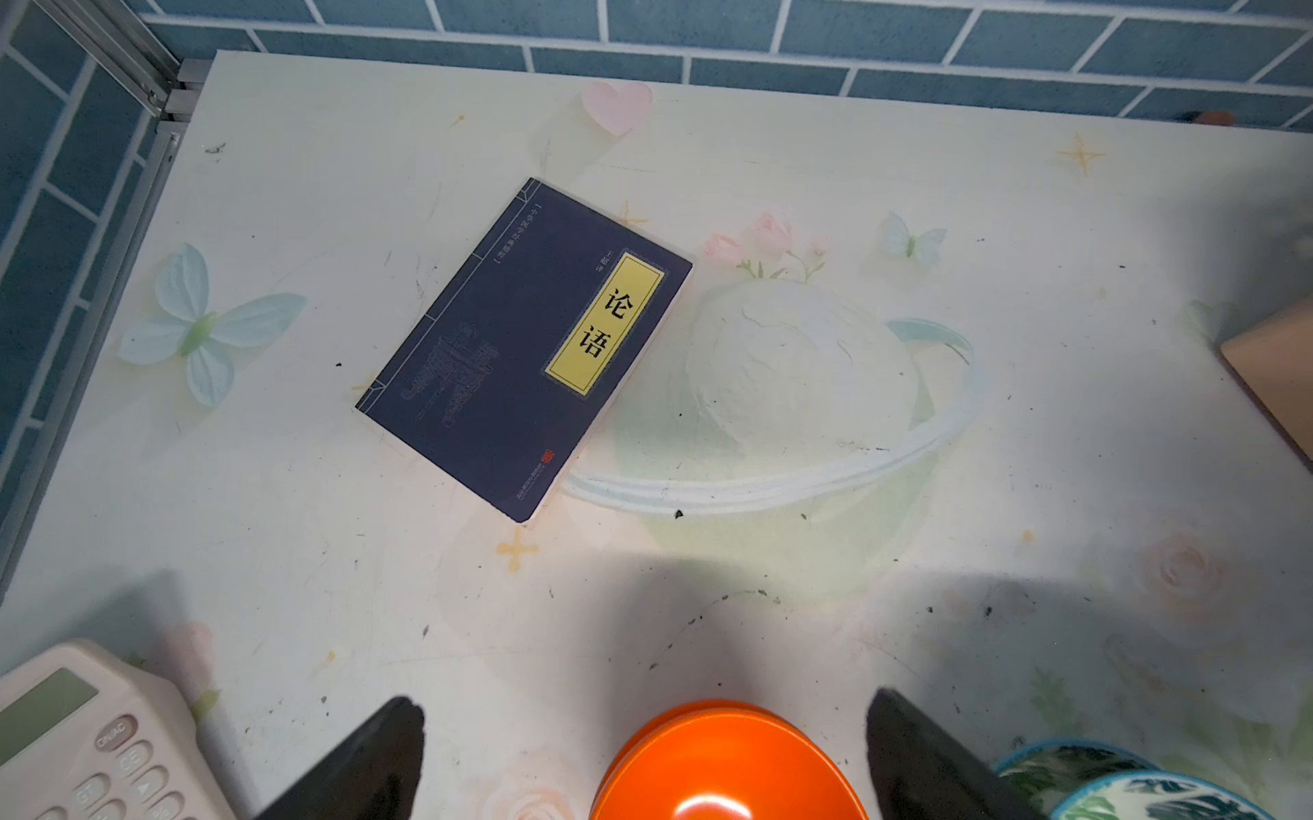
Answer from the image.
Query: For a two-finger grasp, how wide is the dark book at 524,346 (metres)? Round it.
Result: about 0.13 m
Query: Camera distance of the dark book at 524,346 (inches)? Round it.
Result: about 11 in
